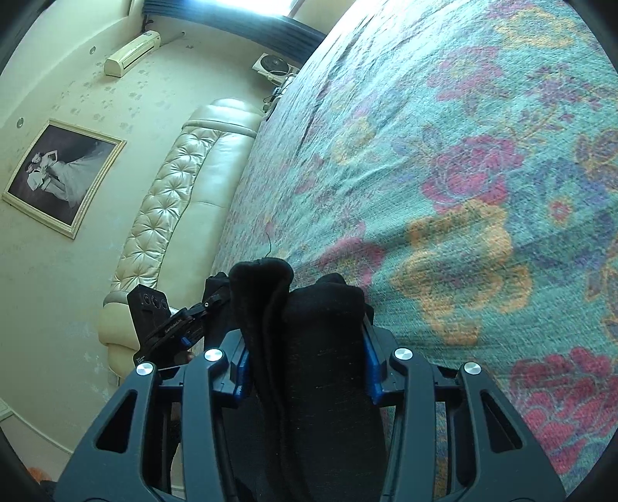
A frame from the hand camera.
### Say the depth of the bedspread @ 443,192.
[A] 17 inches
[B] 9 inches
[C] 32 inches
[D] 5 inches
D

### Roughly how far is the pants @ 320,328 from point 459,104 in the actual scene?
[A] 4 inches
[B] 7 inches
B

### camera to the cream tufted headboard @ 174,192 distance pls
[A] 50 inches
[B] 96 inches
A

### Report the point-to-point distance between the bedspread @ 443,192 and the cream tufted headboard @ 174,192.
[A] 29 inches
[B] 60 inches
B

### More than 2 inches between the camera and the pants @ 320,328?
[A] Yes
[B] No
A

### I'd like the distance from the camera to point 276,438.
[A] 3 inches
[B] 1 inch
A

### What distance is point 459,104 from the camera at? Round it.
5 inches.

